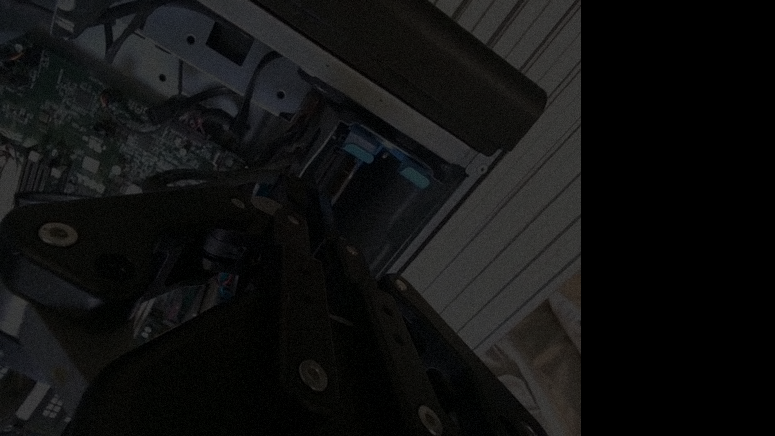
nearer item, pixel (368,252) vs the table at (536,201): pixel (368,252)
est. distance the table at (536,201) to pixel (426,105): 29 centimetres
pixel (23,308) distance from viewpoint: 6 centimetres
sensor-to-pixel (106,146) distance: 32 centimetres
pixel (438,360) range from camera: 10 centimetres
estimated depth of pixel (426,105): 16 centimetres
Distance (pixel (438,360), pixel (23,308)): 10 centimetres
